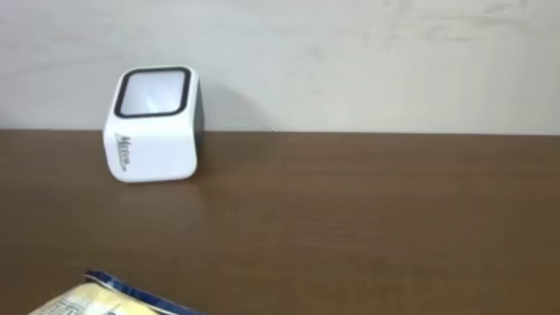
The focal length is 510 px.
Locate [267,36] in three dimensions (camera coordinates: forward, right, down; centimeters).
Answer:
(59.6, -1.2, -13.8)

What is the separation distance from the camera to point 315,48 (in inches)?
23.27

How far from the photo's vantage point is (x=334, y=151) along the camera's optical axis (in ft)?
1.909

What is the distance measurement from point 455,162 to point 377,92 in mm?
128

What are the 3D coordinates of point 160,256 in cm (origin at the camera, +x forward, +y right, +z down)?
(42.6, -9.7, 8.3)

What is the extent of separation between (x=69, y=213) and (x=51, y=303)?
7.41 inches

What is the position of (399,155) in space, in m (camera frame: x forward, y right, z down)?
(0.560, 0.136, -0.002)

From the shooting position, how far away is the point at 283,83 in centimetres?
61.8

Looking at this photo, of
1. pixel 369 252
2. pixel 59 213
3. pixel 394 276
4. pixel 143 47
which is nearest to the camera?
pixel 394 276

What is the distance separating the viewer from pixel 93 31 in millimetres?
638

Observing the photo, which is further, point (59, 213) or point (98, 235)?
point (59, 213)

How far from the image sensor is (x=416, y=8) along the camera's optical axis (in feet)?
1.795

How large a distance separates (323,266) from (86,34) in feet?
1.405

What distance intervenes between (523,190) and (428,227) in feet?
0.400

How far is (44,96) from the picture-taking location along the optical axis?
69.1 centimetres

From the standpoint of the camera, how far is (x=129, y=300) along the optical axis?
29.5 cm

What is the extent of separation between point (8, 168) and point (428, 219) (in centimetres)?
47.1

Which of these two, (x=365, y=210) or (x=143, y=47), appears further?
(x=143, y=47)

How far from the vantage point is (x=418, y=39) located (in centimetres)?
56.2

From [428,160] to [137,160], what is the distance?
0.308 metres

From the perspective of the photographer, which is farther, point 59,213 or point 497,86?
point 497,86

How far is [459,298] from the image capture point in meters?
0.341

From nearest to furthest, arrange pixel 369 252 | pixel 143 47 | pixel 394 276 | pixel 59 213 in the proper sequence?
pixel 394 276 < pixel 369 252 < pixel 59 213 < pixel 143 47
